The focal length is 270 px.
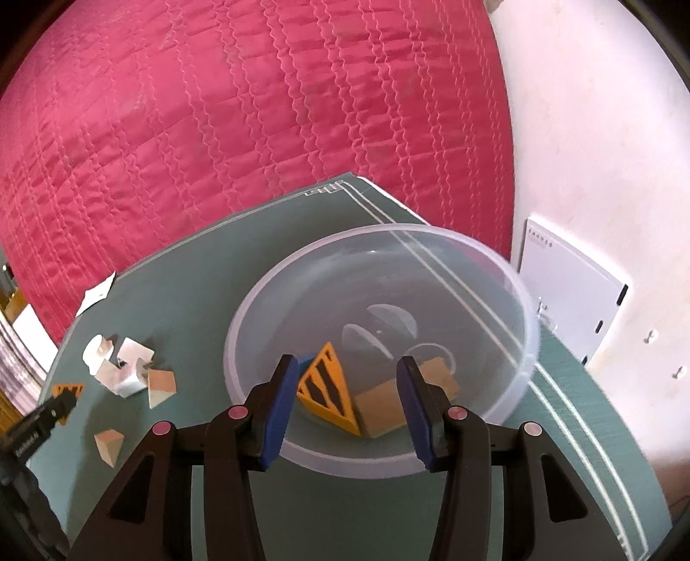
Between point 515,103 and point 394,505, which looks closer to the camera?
point 394,505

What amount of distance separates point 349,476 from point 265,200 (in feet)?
1.807

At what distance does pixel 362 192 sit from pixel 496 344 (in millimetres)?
354

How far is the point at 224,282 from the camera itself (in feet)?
1.062

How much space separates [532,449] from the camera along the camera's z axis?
0.052m

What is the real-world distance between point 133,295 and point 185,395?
32.2 cm

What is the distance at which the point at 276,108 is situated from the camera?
432 millimetres

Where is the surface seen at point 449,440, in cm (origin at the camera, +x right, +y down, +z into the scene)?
(3.0, 4.4, 6.5)

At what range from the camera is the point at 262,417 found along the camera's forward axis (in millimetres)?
77

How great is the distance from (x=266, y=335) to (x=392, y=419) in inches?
4.89

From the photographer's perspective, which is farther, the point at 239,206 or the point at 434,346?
the point at 239,206

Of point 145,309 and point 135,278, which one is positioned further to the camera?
point 135,278

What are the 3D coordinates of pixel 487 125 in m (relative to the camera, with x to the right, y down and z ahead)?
(0.375, -0.443, 0.530)

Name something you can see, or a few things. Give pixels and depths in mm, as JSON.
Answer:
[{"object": "bowl", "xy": [509, 276], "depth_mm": 173}]

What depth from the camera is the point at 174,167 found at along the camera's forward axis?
0.439 metres

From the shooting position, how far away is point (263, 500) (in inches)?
4.78

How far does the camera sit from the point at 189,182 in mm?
468

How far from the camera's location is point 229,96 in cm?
38.7
